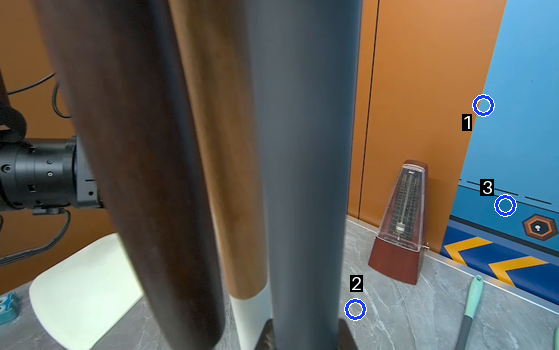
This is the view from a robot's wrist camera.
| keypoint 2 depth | 42.4 cm |
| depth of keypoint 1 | 41.7 cm |
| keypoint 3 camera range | 43.7 cm |
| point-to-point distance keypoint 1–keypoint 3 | 17.7 cm |
